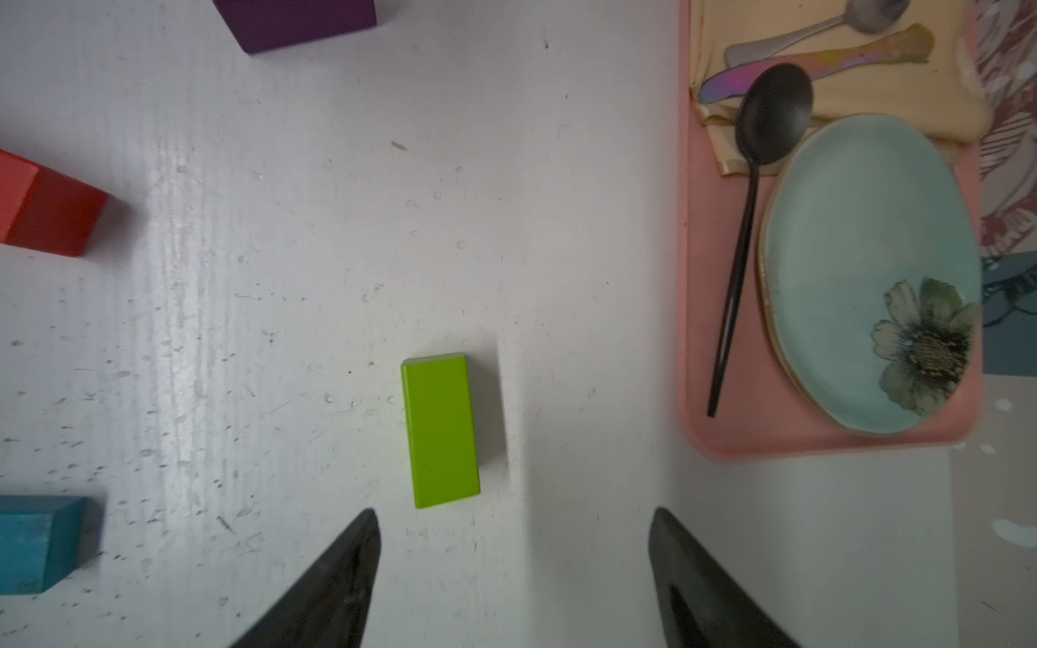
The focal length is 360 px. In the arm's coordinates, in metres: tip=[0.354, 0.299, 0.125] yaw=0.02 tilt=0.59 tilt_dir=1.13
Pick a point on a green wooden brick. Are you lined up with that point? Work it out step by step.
Green wooden brick: pixel (440, 428)
Spot straight below the gripper: (472, 449)
Error right in the image ≈ -0.014 m
Error up in the image ≈ 0.009 m
Image right, in the arm's axes = (cos(yaw), sin(yaw)) = (cos(0.02), sin(0.02)) = (1.000, 0.020)
Image up, in the arm's axes = (-sin(yaw), cos(yaw)) = (-0.020, 1.000)
Move = error right × image right + error up × image up = -0.014 × (1.000, 0.020) + 0.009 × (-0.020, 1.000) = (-0.014, 0.009) m
Target = tip + move = (0.354, 0.299) + (-0.014, 0.009) = (0.340, 0.308) m
Length of the move = √((-0.014)² + 0.009²) = 0.017 m
Lined up (within 0.02 m)? 0.017 < 0.02, so yes
